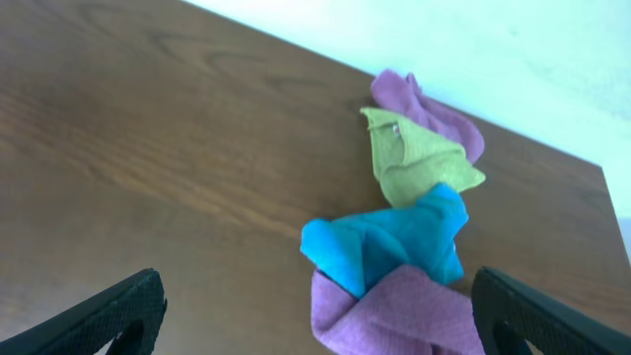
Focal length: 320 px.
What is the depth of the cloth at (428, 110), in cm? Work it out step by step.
True span ≈ 20.7 cm
Opposite edges: (376, 78), (483, 144)
Span in the image = √((483 - 376)² + (144 - 78)²) = 126 px
Depth = focal length · true span / span in the image = 320 · 20.7 / 126 = 52.6 cm
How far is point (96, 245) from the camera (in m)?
0.350
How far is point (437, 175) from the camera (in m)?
0.462
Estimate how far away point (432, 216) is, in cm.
42.1
